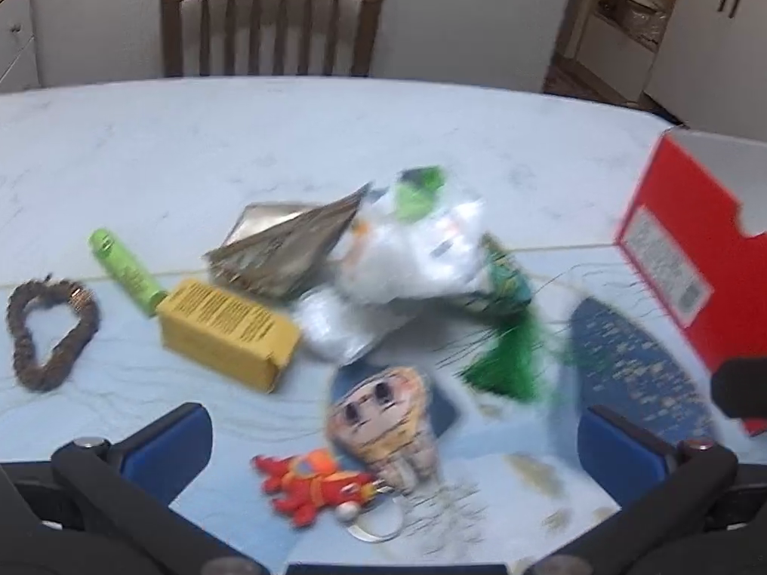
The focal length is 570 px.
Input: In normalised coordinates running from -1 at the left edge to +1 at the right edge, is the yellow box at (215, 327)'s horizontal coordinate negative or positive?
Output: Negative.
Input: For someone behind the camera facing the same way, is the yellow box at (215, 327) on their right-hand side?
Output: No.
